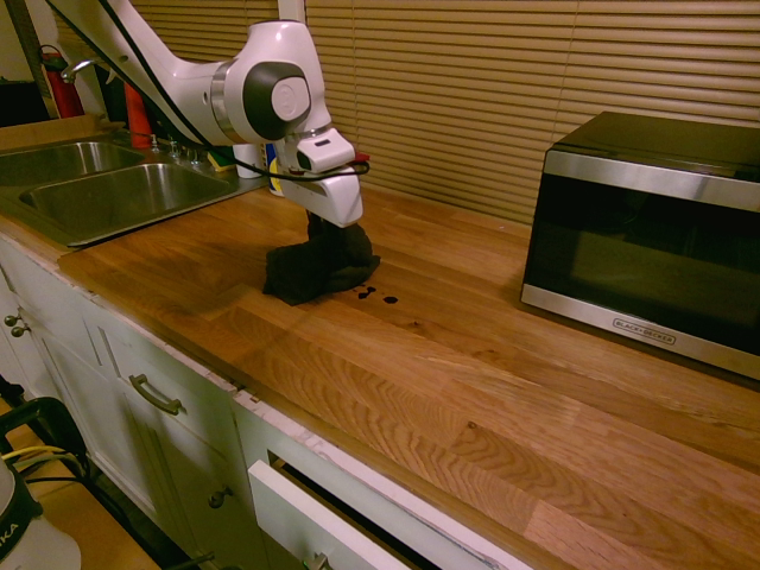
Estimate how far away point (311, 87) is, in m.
0.591
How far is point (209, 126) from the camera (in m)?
0.542
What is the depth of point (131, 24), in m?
0.483
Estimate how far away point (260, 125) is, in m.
0.521
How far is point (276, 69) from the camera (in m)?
0.516
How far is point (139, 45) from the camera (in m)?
0.496
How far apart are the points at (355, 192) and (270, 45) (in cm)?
19.7
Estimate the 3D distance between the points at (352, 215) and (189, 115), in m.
0.226
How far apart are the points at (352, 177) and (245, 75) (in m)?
0.176
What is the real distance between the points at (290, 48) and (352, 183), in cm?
17.4
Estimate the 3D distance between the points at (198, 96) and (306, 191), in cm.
19.6
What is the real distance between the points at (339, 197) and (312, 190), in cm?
7.0
